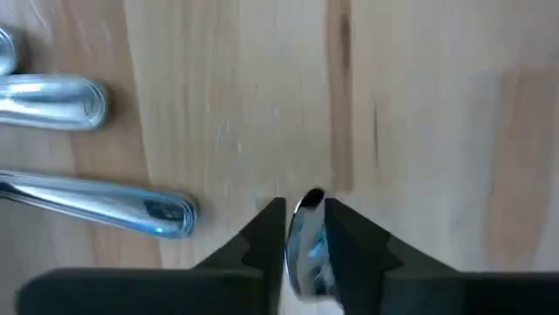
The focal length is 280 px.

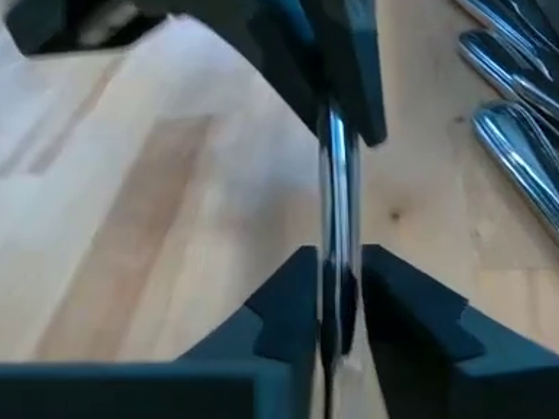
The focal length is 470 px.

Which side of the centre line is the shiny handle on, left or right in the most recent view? right
